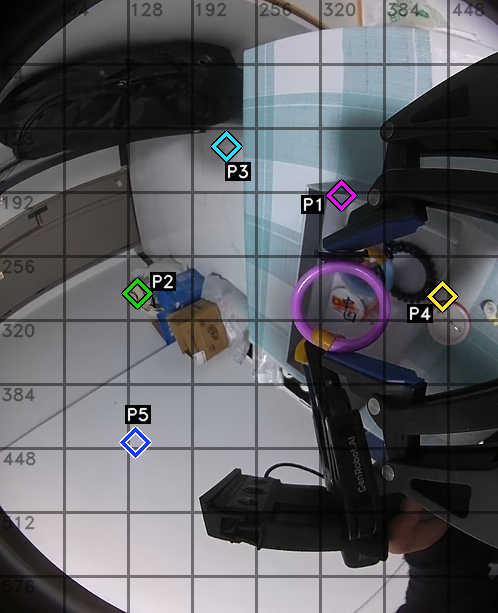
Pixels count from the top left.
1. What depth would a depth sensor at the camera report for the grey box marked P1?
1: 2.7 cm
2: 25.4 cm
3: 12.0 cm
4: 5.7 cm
3
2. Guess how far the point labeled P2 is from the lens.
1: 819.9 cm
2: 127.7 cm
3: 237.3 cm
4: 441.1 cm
2
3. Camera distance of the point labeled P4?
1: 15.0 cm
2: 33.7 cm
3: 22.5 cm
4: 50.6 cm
1
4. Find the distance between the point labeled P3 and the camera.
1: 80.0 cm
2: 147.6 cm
1
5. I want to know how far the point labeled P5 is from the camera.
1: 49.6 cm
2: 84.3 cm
2
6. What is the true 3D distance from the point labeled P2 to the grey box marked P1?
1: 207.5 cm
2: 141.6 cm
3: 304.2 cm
2
